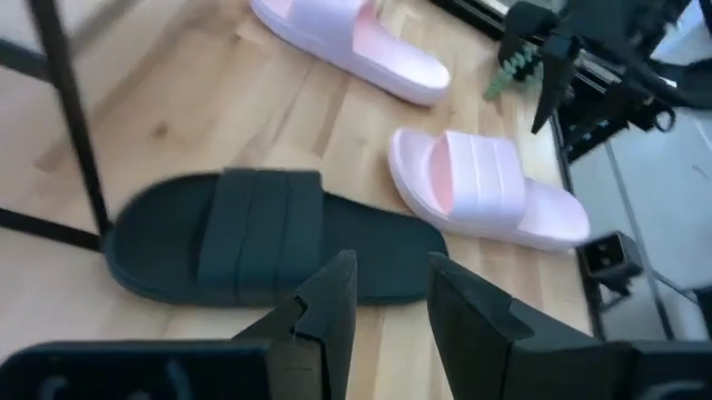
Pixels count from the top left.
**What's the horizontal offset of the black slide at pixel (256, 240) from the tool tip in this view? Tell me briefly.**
Just about 7.1 centimetres to the left.

